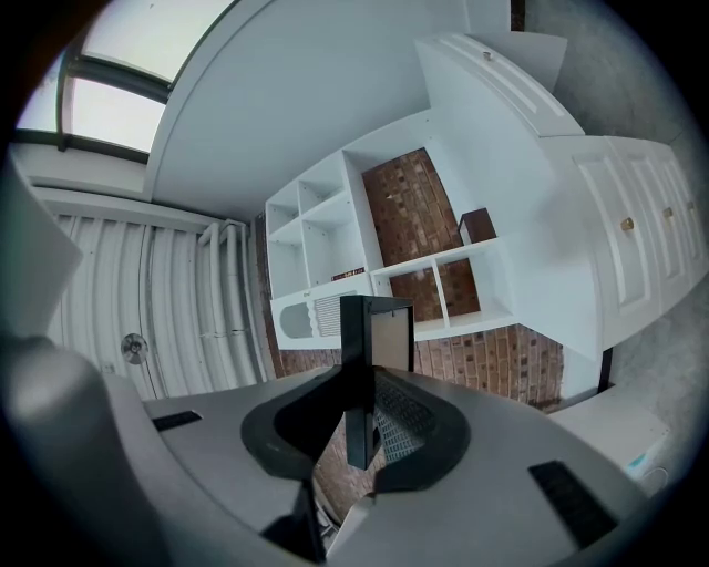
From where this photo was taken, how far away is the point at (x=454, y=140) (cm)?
Estimated at 64 centimeters.
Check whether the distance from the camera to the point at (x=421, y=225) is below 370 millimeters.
no
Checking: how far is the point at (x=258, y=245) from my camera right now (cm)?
152 centimeters, roughly.
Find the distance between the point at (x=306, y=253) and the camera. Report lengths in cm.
The camera is 83 centimeters from the point at (x=306, y=253).
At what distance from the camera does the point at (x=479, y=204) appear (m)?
0.61 meters, roughly.
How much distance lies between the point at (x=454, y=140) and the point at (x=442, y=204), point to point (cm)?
Just about 36 centimeters.
